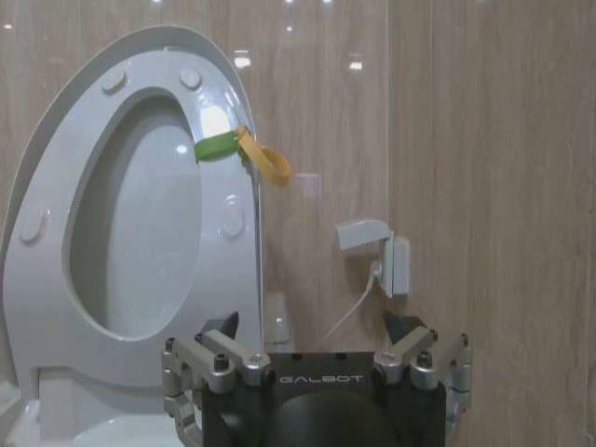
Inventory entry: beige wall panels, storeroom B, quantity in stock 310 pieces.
### Please tell me the depth of the spot at pixel 285,250 as seen from the camera. In centimetres, please. Answer in a sentence.
From the viewpoint of this photo, the spot at pixel 285,250 is 80.9 cm away.

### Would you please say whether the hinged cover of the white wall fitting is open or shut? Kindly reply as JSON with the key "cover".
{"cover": "open"}

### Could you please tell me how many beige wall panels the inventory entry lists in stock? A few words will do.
310 pieces

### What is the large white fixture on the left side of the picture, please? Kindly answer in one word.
Toilet

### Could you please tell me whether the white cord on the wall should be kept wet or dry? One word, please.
Dry

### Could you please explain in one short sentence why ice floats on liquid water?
Ice floats because it is less dense than liquid water.

### Camera distance of the spot at pixel 159,270, in centimetres? Answer in a sentence.
The spot at pixel 159,270 is at a depth of 49.5 cm.

